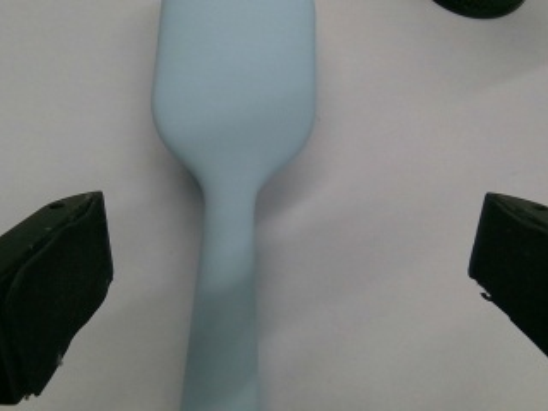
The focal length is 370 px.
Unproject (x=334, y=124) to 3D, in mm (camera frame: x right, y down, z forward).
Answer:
(33, -44, 202)

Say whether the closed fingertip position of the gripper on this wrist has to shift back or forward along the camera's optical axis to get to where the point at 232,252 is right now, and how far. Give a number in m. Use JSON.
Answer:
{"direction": "forward", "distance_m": 0.034}

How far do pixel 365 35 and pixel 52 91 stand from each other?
0.18m

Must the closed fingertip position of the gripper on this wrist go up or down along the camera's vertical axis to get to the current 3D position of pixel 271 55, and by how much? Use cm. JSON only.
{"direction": "up", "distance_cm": 6.8}

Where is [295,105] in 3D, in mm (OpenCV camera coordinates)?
(9, -43, 161)

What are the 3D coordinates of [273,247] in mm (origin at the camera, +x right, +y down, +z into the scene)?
(-1, 20, 176)

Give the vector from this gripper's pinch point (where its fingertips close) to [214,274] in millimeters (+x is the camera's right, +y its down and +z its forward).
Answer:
(-30, 25, 31)

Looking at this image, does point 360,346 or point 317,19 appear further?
point 317,19

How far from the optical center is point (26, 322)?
6.3 centimetres

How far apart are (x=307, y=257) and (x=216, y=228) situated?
1.99 inches

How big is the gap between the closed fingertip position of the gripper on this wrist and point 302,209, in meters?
0.07

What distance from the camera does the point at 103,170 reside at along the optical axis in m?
0.18

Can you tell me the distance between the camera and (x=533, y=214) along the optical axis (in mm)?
77

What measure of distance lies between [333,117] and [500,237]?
134 mm

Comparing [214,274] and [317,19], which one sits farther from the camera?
[317,19]

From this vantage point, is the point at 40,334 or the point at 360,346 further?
the point at 360,346

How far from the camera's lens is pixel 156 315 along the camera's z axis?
16.0 cm

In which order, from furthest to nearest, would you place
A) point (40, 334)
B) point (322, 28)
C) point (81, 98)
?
point (322, 28)
point (81, 98)
point (40, 334)

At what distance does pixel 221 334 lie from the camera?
13.7 cm

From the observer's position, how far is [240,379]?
0.14m

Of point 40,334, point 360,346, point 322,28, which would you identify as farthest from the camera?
point 322,28

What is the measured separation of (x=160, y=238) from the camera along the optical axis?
0.558 feet

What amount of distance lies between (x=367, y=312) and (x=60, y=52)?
20.5cm

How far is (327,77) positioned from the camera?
0.21 m

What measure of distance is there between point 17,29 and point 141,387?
0.636ft

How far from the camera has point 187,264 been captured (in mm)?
168

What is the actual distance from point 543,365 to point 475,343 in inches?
1.35
